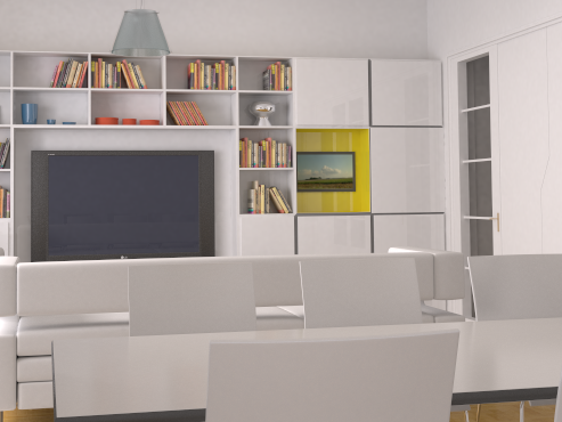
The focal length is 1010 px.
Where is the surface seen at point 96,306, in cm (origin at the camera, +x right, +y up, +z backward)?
(-95, -49, -524)

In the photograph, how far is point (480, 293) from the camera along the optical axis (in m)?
4.07

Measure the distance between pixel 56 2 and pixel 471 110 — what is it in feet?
12.9

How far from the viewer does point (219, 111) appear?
31.3ft

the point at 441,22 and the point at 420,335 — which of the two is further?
the point at 441,22

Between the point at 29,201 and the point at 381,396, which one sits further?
the point at 29,201

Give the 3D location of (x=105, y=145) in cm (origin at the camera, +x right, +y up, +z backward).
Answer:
(-161, 60, -929)

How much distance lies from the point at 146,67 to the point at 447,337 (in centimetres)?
779

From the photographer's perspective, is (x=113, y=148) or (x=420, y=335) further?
(x=113, y=148)

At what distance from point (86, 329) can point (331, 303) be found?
1.79 m

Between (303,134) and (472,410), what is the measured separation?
15.0ft

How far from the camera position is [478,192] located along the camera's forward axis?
31.6ft

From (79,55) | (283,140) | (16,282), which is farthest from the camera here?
(283,140)

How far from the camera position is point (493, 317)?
160 inches

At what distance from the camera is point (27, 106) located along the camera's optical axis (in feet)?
29.3

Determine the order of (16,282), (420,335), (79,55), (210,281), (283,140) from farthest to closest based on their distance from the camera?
1. (283,140)
2. (79,55)
3. (16,282)
4. (210,281)
5. (420,335)

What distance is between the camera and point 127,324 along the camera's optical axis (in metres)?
5.33

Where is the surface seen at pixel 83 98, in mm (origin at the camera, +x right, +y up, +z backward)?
(-1808, 1031, -9246)

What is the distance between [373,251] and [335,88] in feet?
5.19

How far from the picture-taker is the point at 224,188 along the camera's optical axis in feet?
31.3

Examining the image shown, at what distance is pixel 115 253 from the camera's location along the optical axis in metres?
9.25

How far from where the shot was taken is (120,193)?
9.25 meters

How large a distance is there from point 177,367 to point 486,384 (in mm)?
829
